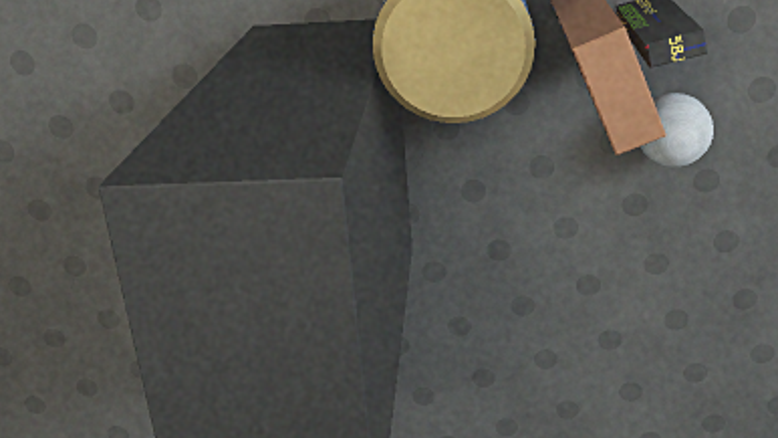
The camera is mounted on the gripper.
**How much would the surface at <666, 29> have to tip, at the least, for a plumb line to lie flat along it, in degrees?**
1

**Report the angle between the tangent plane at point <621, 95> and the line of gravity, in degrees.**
90

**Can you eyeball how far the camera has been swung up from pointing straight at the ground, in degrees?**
28

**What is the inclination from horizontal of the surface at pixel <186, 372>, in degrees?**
0

